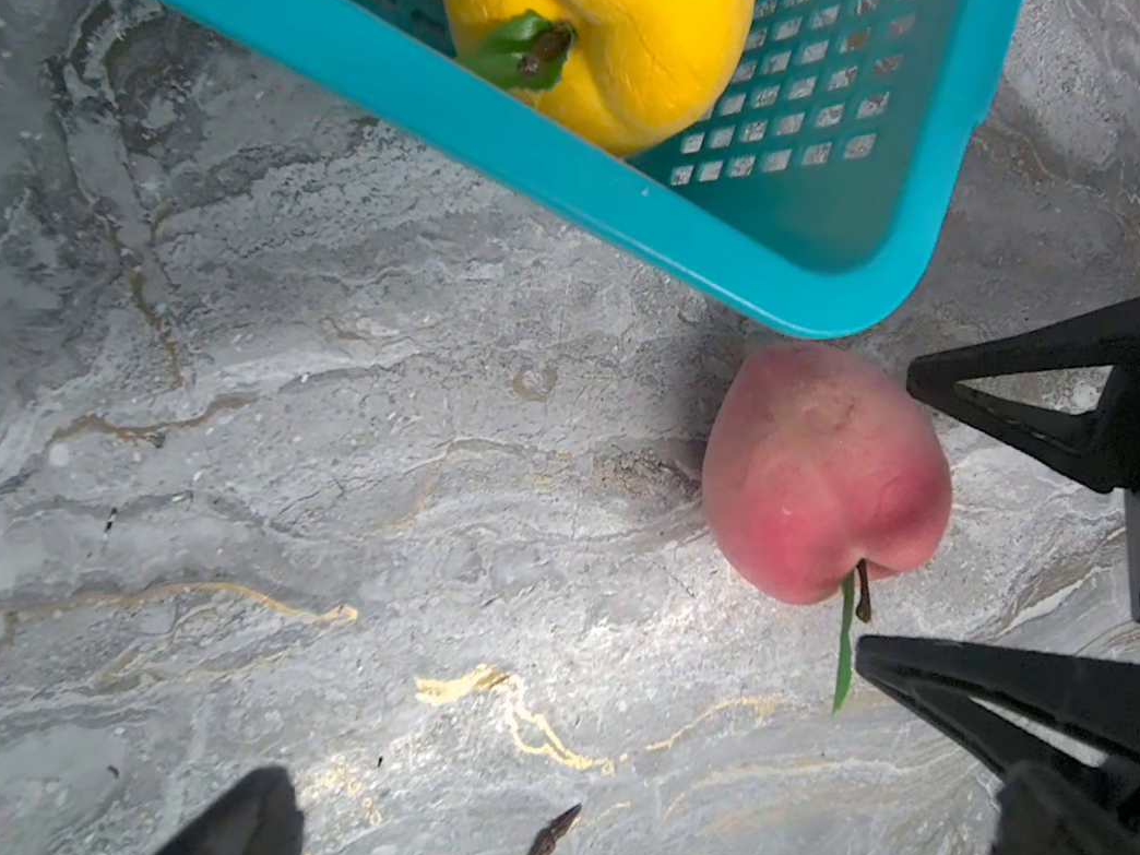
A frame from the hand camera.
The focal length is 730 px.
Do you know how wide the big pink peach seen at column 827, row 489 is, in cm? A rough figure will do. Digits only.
7
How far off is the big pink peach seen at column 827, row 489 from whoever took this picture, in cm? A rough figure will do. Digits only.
21
